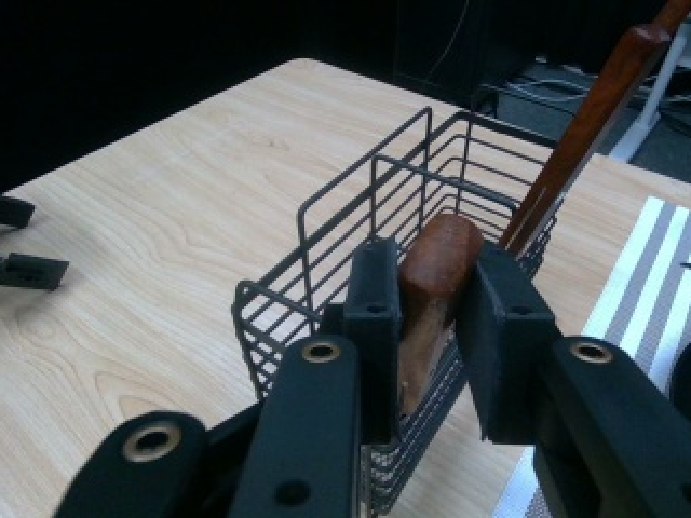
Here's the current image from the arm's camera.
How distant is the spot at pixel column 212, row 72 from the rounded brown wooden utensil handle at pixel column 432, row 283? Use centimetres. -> 135.4
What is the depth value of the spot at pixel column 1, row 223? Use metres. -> 0.417
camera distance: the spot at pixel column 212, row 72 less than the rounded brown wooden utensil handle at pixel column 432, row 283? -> no
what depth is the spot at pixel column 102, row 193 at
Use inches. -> 18.4
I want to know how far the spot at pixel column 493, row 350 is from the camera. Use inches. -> 3.0
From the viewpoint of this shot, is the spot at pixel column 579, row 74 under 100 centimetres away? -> no
